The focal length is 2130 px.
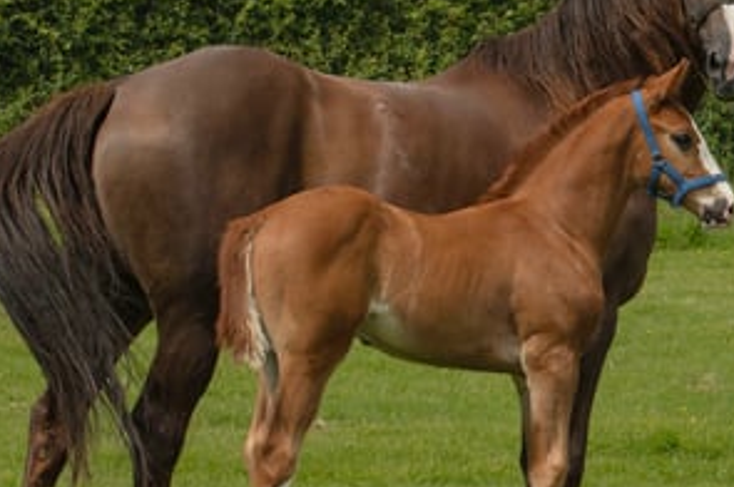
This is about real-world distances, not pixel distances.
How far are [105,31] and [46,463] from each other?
1374cm

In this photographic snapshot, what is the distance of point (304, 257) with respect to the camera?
295 inches

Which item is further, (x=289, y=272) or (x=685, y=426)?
(x=685, y=426)

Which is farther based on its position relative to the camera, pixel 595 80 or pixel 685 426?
pixel 685 426

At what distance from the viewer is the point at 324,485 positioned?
12.4 meters

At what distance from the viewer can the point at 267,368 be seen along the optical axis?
7675 millimetres

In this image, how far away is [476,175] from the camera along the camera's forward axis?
8.60 m

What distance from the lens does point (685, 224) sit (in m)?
22.5

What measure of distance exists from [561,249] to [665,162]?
53cm

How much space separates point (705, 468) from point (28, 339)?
606cm

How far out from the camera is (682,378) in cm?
1548

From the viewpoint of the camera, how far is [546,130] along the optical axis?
8.19 metres

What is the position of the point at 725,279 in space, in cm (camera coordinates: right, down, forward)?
(340, 35, 2011)

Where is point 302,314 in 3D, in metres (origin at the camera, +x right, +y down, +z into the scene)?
(-0.23, 0.25, 7.51)

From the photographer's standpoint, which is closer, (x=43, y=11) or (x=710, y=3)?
(x=710, y=3)

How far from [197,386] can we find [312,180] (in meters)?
0.92

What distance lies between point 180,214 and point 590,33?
1969mm

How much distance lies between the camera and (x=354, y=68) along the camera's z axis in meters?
22.0

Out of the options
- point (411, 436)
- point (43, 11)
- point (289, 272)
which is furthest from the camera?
point (43, 11)

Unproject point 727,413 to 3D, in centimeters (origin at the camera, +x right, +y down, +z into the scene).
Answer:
(243, 115, 1430)

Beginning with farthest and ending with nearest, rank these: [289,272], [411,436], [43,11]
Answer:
1. [43,11]
2. [411,436]
3. [289,272]

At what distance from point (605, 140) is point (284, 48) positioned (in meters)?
14.1

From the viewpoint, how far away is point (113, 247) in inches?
323
